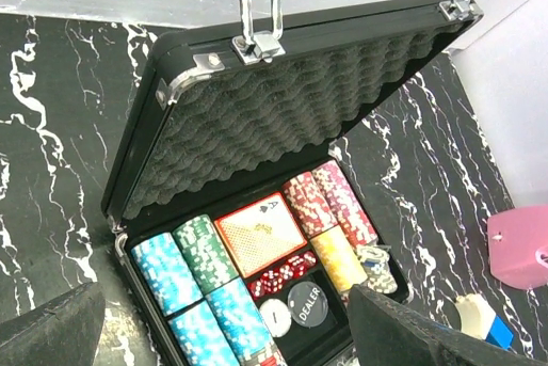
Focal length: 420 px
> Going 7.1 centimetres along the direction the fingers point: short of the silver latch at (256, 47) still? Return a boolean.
true
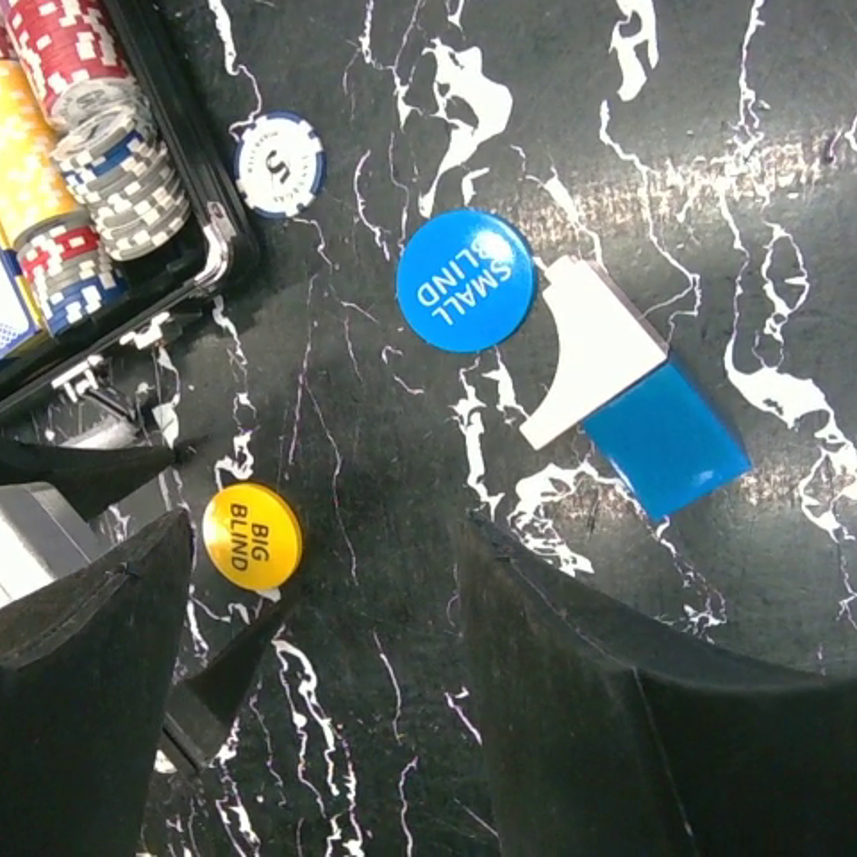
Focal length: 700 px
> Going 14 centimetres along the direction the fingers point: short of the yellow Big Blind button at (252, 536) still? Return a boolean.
false
